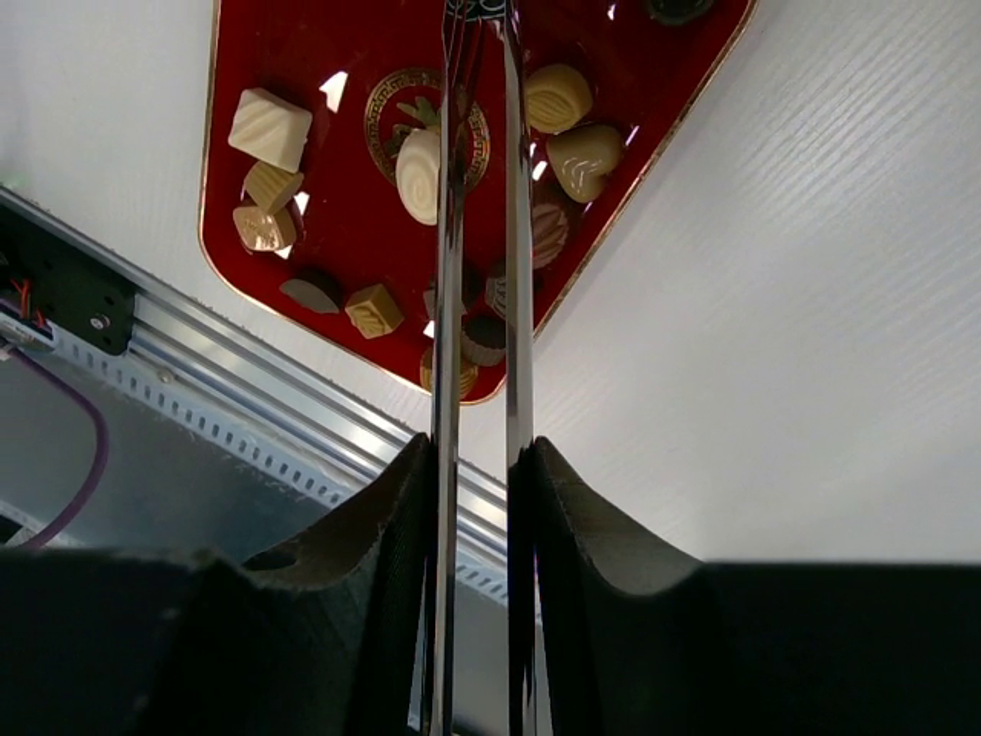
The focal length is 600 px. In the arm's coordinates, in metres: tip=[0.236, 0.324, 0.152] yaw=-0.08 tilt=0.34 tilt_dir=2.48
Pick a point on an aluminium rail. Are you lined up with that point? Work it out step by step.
Aluminium rail: at (307, 445)
Going straight down, the gripper lands at: (572, 228)
Error right in the picture ≈ -0.169 m
Error up in the picture ≈ -0.196 m
Picture right, in the arm's axes = (cos(yaw), sin(yaw)) = (cos(-0.08), sin(-0.08)) = (0.997, -0.080)
Picture up, in the arm's axes = (-sin(yaw), cos(yaw)) = (0.080, 0.997)
Move = error right × picture right + error up × picture up = -0.169 × (0.997, -0.080) + (-0.196) × (0.080, 0.997) = (-0.184, -0.182) m
Target = tip + move = (0.236, 0.324) + (-0.184, -0.182) = (0.052, 0.142) m
Distance to move = √((-0.184)² + (-0.182)²) = 0.259 m
Lined up (within 0.02 m)? 0.259 ≥ 0.02, so no
